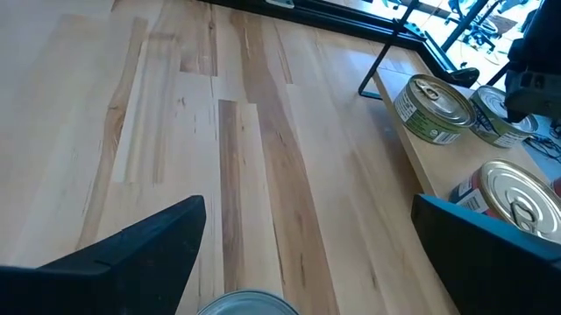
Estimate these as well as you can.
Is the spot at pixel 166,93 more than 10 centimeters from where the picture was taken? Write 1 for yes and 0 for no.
1
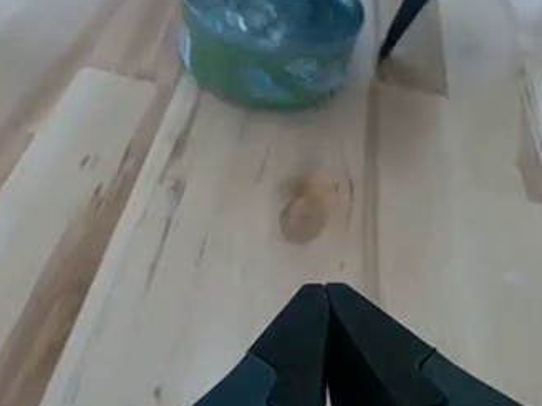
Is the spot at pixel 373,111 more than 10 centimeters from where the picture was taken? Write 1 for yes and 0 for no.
1
